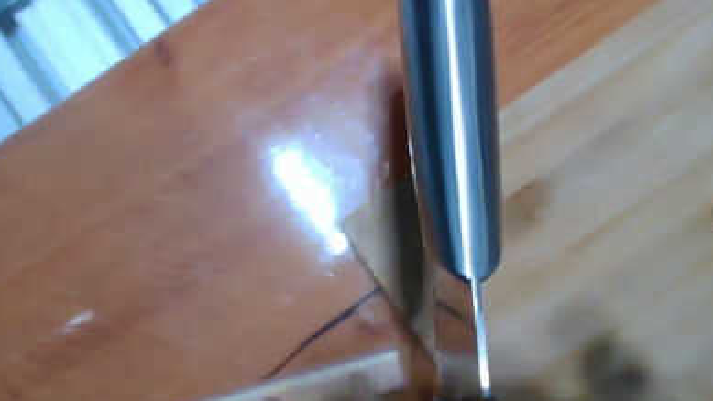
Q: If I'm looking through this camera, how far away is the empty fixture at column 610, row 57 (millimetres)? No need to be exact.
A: Not in frame
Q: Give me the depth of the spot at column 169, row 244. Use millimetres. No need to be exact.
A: Around 407 millimeters
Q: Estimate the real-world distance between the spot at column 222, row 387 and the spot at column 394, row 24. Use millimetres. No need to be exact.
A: Around 200 millimeters
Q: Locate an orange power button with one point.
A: No orange power button in view
